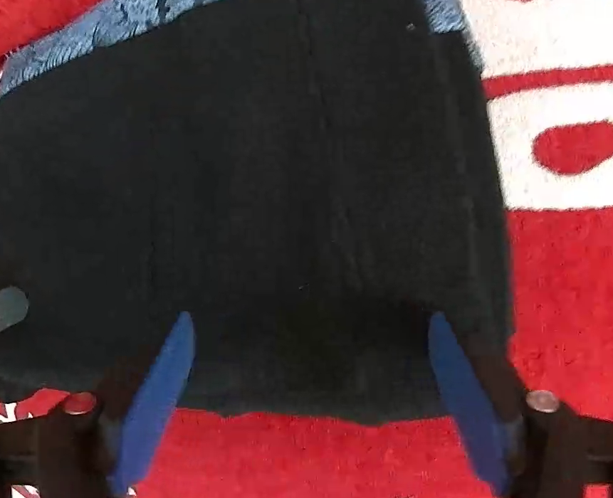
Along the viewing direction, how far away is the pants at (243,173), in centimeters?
14.9 centimeters
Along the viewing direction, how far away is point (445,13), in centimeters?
13.7 centimeters
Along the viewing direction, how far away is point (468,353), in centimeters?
9.0 centimeters
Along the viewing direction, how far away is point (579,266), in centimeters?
15.3 centimeters
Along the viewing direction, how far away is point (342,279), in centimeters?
13.6 centimeters
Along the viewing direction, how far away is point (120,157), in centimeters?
17.0 centimeters
